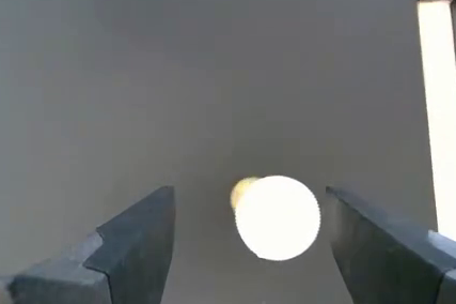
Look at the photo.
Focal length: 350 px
**Question:** What's the left-right, up-down, front-back correction to get the jaws on the white cap? No need to be exact.
**Answer:** Right by 1cm; down by 0cm; forward by 0cm.

